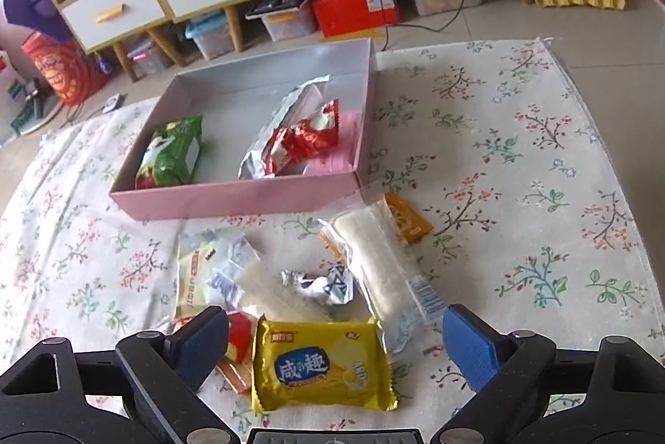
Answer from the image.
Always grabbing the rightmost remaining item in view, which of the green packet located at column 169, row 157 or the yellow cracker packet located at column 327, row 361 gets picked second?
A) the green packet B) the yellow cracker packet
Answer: A
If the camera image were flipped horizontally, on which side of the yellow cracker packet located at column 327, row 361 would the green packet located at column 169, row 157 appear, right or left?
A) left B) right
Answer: B
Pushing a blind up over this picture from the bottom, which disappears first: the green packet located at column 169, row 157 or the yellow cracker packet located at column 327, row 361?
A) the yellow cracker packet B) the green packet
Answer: A
